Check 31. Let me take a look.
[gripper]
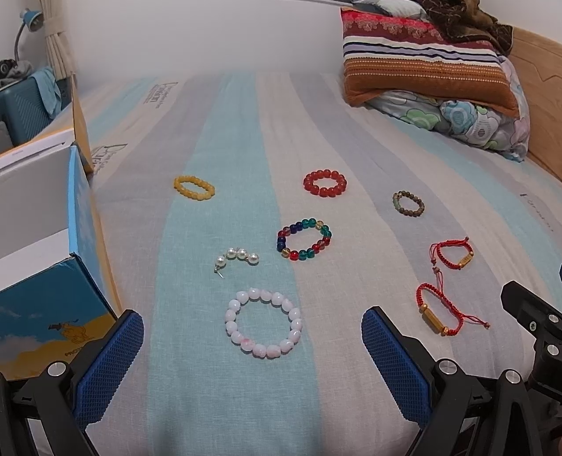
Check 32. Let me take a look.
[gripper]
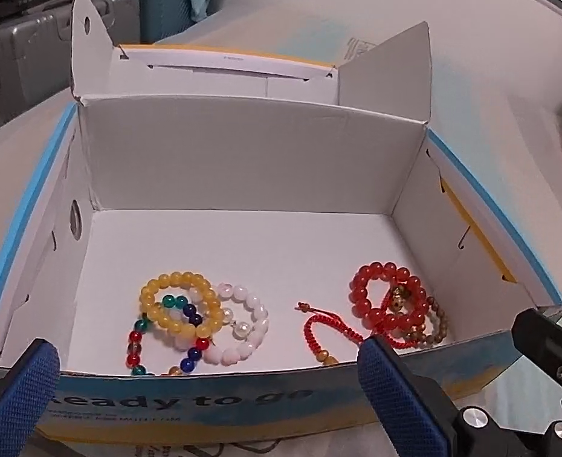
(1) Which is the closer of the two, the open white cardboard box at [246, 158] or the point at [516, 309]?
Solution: the point at [516, 309]
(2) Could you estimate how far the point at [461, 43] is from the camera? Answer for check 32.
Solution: About 1.098 m.
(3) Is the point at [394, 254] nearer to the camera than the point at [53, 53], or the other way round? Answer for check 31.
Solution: That would be the point at [394, 254].
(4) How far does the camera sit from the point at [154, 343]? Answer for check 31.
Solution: Looks like 0.207 m.
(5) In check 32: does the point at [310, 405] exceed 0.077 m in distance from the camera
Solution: yes
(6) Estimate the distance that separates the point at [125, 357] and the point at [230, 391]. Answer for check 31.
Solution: Roughly 0.135 m in a straight line.
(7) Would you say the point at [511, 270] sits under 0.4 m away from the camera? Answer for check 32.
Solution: yes
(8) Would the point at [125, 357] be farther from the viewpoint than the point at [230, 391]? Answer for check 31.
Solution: no
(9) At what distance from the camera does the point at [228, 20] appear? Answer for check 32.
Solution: The point at [228, 20] sits about 0.998 m away.
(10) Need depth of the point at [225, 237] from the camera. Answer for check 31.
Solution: About 0.318 m.
